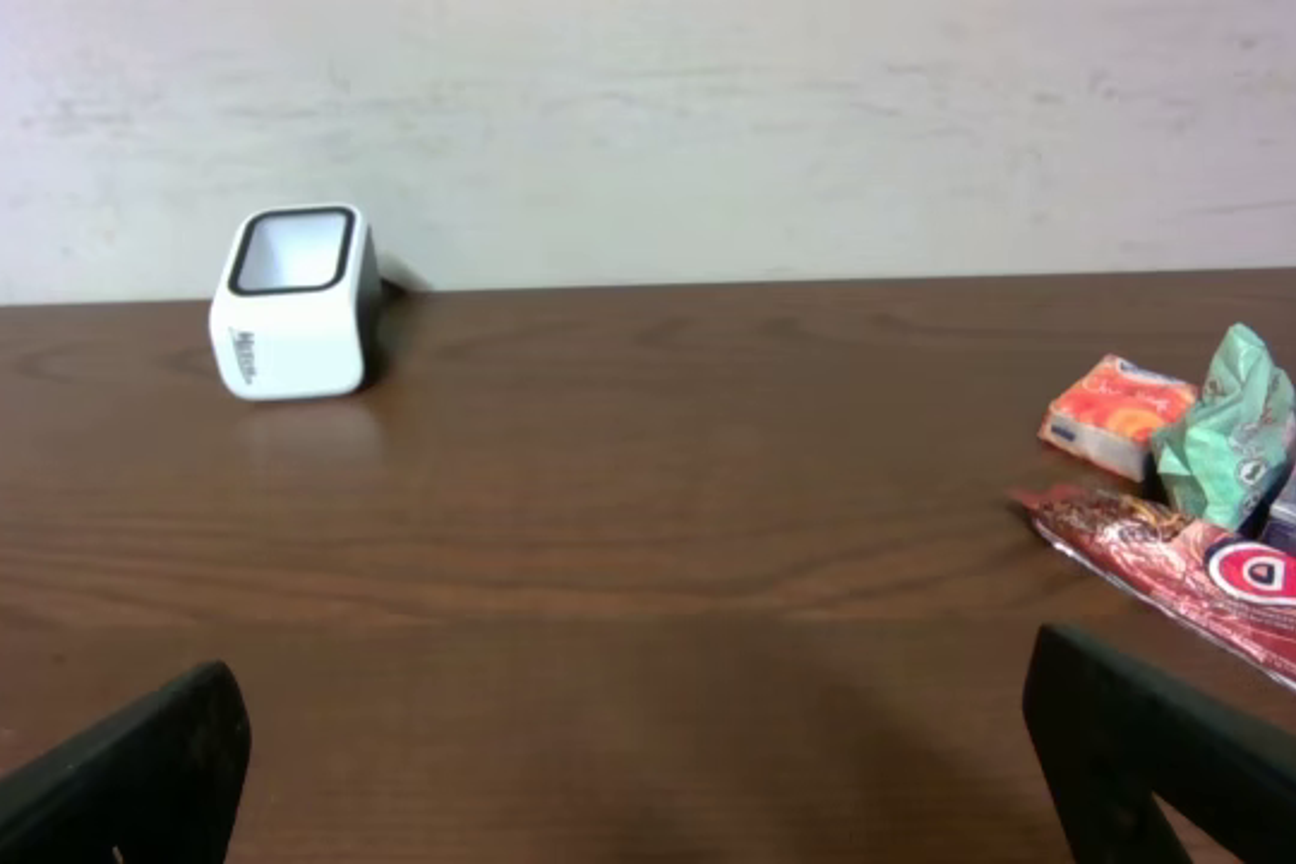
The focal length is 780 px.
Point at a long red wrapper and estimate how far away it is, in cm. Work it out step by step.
Pixel: (1230, 586)
Edges: (1195, 626), (1240, 536)
Size in the image = √((1240 - 1195)² + (626 - 536)²) = 101 px
Physical size ≈ 4.0 cm
Distance from the camera = focal length · physical size / size in the image = 780 · 4.0 / 101 = 30.9 cm
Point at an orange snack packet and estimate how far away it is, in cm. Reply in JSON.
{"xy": [1129, 399], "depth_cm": 39.1}
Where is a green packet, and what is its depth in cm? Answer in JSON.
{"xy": [1225, 452], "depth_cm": 33.0}
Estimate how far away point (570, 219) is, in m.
0.576
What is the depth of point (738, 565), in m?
0.348
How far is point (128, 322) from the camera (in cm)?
59.6
